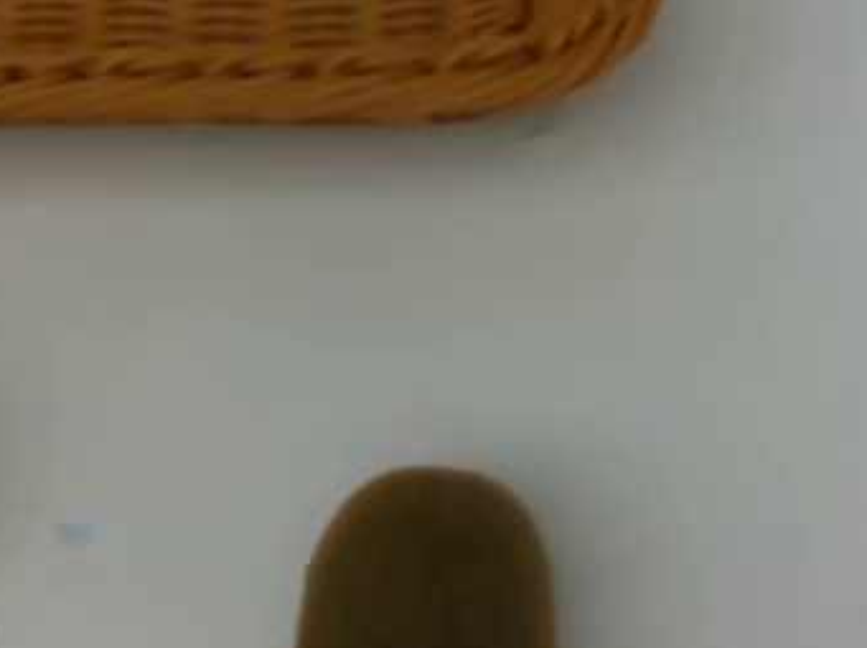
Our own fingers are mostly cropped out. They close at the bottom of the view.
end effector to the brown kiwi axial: 15 cm
